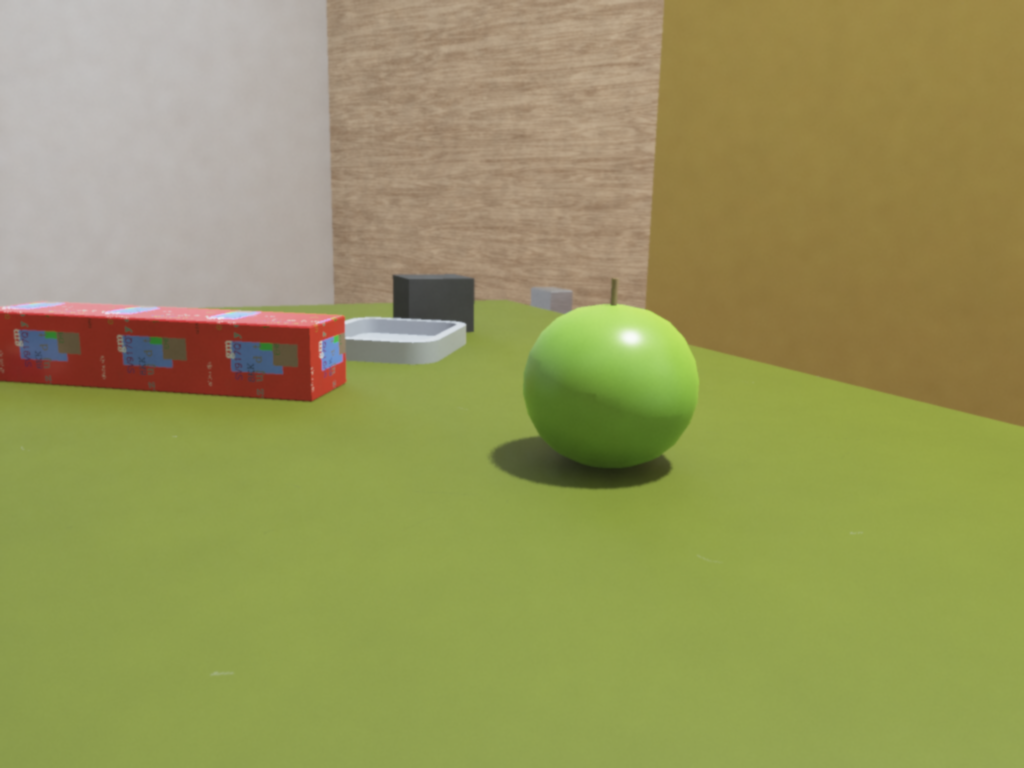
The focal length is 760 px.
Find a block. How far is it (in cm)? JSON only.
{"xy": [434, 298], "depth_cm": 59.3}
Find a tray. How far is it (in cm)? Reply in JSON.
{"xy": [402, 348], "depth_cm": 47.2}
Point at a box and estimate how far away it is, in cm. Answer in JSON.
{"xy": [173, 349], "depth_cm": 37.9}
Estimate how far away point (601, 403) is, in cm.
25.5
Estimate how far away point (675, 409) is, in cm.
26.1
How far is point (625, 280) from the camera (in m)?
2.895
